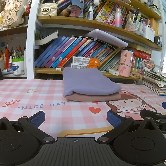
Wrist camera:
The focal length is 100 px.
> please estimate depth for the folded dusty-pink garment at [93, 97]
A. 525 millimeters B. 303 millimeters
B
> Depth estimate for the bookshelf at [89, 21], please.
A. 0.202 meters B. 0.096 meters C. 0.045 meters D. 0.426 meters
D
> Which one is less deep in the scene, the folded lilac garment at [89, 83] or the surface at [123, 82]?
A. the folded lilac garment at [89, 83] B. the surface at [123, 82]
A
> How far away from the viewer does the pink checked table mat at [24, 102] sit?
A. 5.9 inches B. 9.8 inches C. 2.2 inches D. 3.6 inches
B
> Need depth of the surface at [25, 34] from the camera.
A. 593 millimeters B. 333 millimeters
A
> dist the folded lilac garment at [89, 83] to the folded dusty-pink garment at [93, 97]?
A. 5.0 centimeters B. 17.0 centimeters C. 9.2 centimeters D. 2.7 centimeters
A
